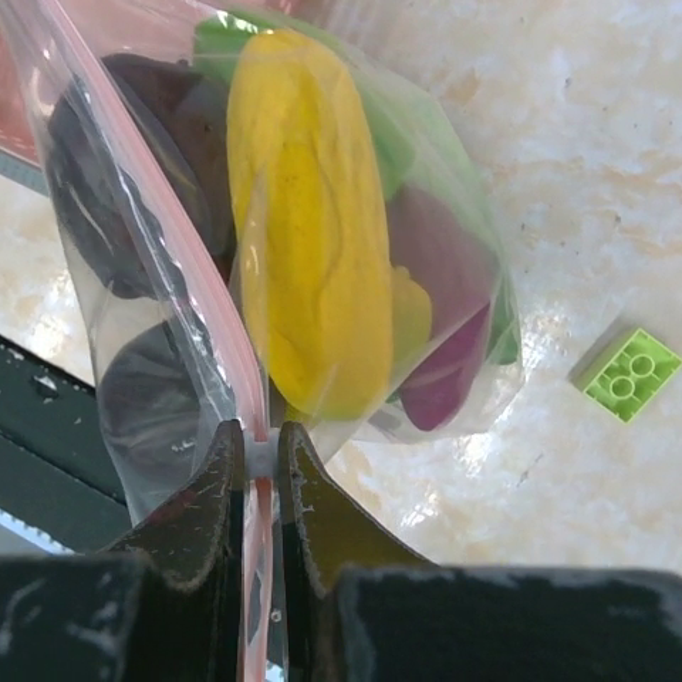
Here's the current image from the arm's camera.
1. Tell me if the green block at (628, 372) would slide into a 1.1 inches opening without touching the sides. Return JSON.
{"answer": false}
2. How far back from the lens is the green block at (628, 372)? (Unit: inches) Round it. Return JSON.
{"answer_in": 14}
